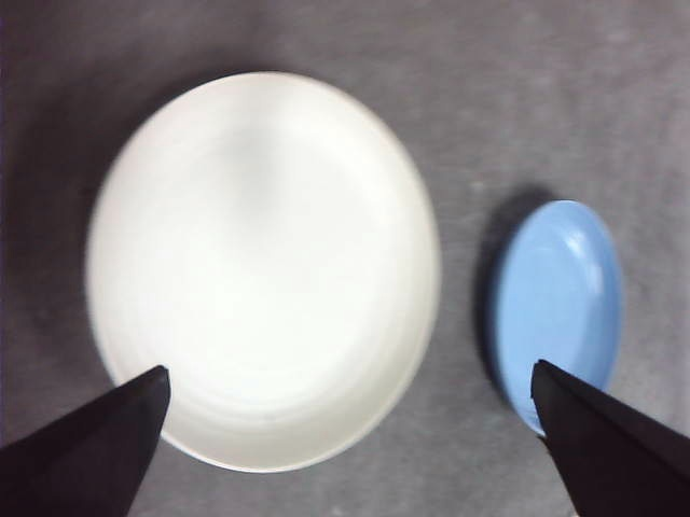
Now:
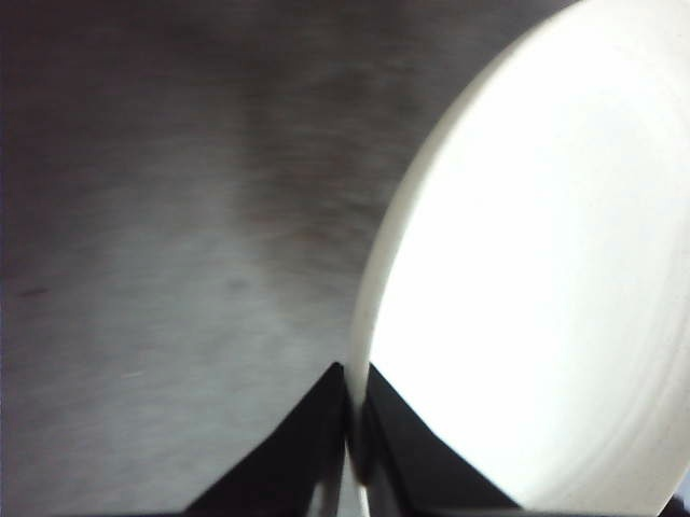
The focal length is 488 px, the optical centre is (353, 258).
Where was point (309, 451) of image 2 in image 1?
on the gripper
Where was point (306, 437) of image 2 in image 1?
on the gripper
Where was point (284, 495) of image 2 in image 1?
on the gripper
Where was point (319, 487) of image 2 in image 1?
on the gripper
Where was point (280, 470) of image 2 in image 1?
on the gripper
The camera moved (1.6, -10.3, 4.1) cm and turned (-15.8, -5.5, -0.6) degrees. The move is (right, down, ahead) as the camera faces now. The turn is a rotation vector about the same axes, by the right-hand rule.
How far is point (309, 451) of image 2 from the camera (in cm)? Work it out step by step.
In image 1: it moves with the camera, so can't triangulate
Depth ≈ 8.2 cm
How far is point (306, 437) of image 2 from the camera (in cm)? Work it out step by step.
In image 1: it moves with the camera, so can't triangulate
Depth ≈ 8.6 cm
